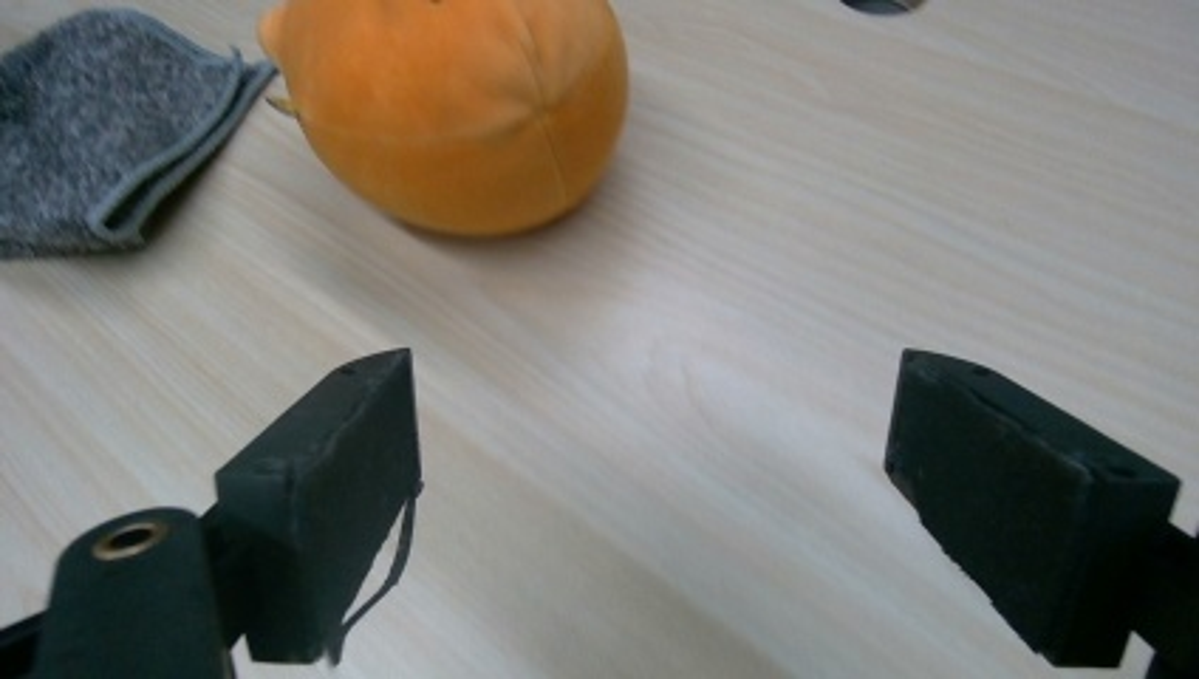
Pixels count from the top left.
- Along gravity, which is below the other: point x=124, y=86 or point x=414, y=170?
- point x=124, y=86
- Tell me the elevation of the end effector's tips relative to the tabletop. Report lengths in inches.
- approximately 3.9 in
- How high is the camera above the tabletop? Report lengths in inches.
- approximately 7.9 in
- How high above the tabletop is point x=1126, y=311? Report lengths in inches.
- approximately 0.0 in
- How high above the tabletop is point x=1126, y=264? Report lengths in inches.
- approximately 0.0 in
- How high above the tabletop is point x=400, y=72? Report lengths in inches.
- approximately 3.3 in
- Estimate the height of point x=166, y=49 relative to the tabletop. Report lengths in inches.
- approximately 0.9 in
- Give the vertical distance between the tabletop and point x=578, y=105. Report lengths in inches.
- approximately 2.6 in
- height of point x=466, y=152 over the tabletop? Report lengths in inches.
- approximately 2.5 in
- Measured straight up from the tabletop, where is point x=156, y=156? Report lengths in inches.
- approximately 1.0 in
